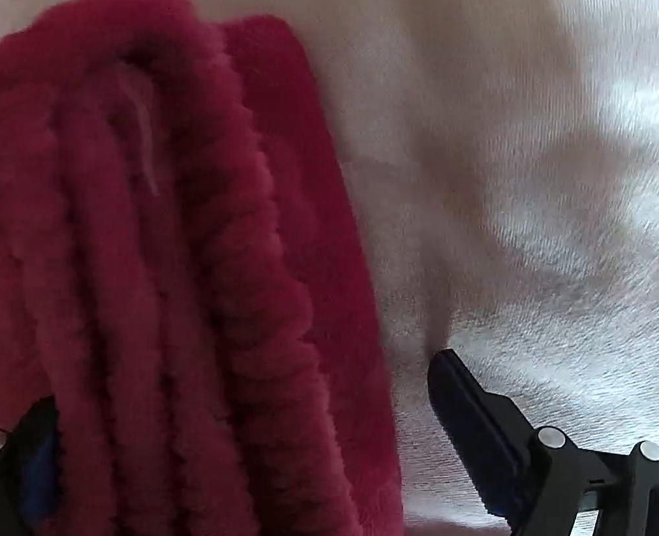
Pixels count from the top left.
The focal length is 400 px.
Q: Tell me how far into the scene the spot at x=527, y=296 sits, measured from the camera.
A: Approximately 0.110 m
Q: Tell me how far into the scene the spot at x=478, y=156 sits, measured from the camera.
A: Approximately 0.111 m
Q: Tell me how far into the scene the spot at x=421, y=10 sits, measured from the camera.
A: Approximately 0.111 m
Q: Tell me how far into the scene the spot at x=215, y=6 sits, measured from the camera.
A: Approximately 0.148 m
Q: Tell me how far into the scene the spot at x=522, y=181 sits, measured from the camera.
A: Approximately 0.106 m
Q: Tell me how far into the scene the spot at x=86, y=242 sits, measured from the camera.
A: Approximately 0.084 m
